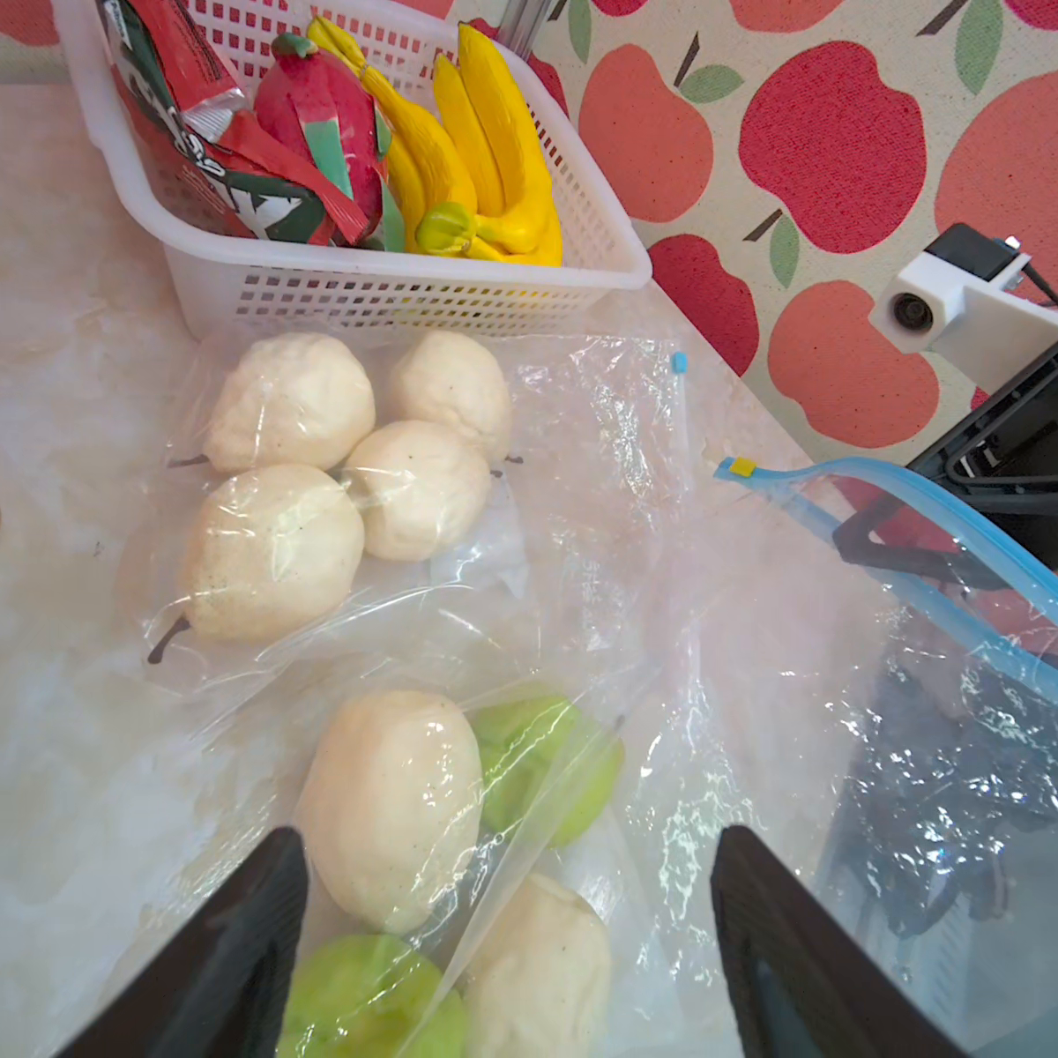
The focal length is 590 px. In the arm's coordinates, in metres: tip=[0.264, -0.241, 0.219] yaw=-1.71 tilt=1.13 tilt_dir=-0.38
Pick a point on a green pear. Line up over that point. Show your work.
Green pear: at (363, 986)
Going straight down, the gripper lands at: (292, 919)
Offset right in the image ≈ 0.021 m
Offset up in the image ≈ -0.020 m
Image right, in the arm's axes = (cos(yaw), sin(yaw)) = (cos(-1.71), sin(-1.71)) = (-0.139, -0.990)
Image up, in the arm's axes = (-sin(yaw), cos(yaw)) = (0.990, -0.139)
Move = offset right * image right + offset up * image up = 0.021 * (-0.139, -0.990) + (-0.020) * (0.990, -0.139) = (-0.023, -0.018) m
New position = tip + move = (0.264, -0.241) + (-0.023, -0.018) = (0.241, -0.259) m
Length of the move = sqrt((-0.023)^2 + (-0.018)^2) = 0.029 m
Lined up already (within 0.02 m)? 0.029 >= 0.02, so no
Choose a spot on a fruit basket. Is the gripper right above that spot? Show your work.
Fruit basket: at (293, 270)
Going straight down, the gripper lands at: (292, 919)
Offset right in the image ≈ -0.068 m
Offset up in the image ≈ 0.259 m
Image right, in the arm's axes = (cos(yaw), sin(yaw)) = (cos(-1.71), sin(-1.71)) = (-0.139, -0.990)
Image up, in the arm's axes = (-sin(yaw), cos(yaw)) = (0.990, -0.139)
Move = offset right * image right + offset up * image up = -0.068 * (-0.139, -0.990) + 0.259 * (0.990, -0.139) = (0.266, 0.031) m
New position = tip + move = (0.264, -0.241) + (0.266, 0.031) = (0.530, -0.210) m
Length of the move = sqrt(0.266^2 + 0.031^2) = 0.268 m
Lined up (within 0.02 m)? 0.268 >= 0.02, so no
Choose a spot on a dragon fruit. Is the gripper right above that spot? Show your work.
Dragon fruit: at (316, 112)
Going straight down, the gripper lands at: (292, 919)
Offset right in the image ≈ -0.083 m (measured in the arm's xy plane; from this camera angle, the point appears right of the landing spot)
Offset up in the image ≈ 0.398 m
Image right, in the arm's axes = (cos(yaw), sin(yaw)) = (cos(-1.71), sin(-1.71)) = (-0.139, -0.990)
Image up, in the arm's axes = (-sin(yaw), cos(yaw)) = (0.990, -0.139)
Move = offset right * image right + offset up * image up = -0.083 * (-0.139, -0.990) + 0.398 * (0.990, -0.139) = (0.406, 0.027) m
New position = tip + move = (0.264, -0.241) + (0.406, 0.027) = (0.670, -0.214) m
Length of the move = sqrt(0.406^2 + 0.027^2) = 0.407 m
Lined up (within 0.02 m)? 0.407 >= 0.02, so no
